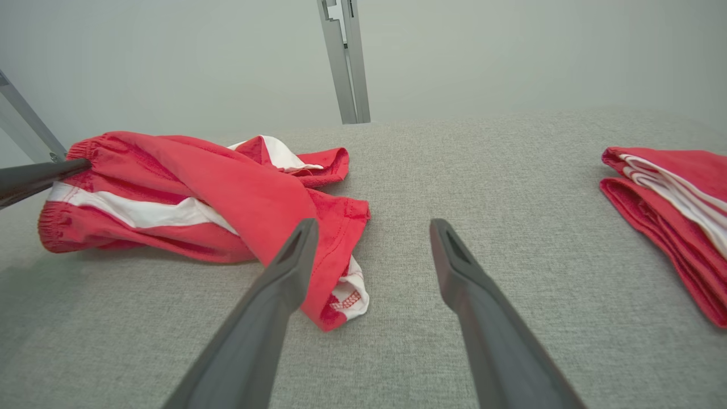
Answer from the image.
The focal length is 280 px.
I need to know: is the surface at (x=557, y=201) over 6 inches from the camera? yes
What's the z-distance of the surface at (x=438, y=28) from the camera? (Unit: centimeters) 56.1 centimeters
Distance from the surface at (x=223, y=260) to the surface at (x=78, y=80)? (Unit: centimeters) 93.6 centimeters
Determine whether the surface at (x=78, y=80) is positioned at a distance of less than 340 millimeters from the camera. no
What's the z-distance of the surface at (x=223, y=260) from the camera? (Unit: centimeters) 21.6 centimeters
